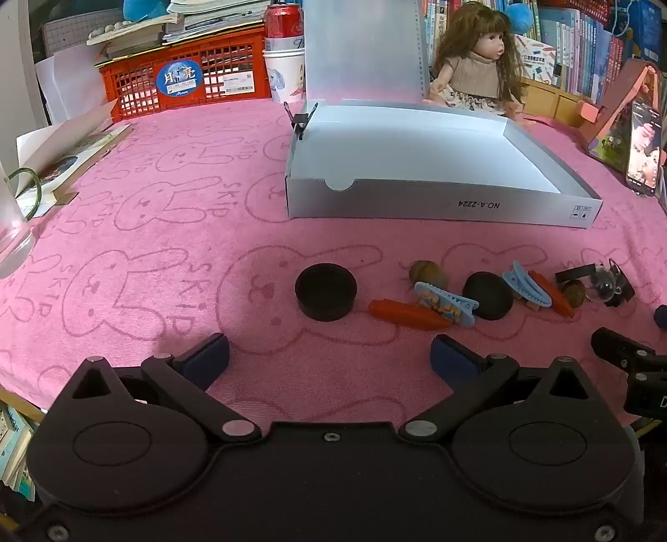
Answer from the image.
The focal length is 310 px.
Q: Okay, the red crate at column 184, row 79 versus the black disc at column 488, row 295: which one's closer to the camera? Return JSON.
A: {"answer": "black disc"}
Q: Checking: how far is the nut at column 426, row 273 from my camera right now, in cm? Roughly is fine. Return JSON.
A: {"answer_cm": 18}
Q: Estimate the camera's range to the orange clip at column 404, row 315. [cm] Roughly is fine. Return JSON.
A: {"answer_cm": 16}
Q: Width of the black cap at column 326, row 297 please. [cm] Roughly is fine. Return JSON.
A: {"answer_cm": 3}
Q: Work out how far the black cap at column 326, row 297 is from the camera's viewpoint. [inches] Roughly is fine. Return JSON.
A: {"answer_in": 7}
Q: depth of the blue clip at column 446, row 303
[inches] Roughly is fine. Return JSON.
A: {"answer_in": 6}
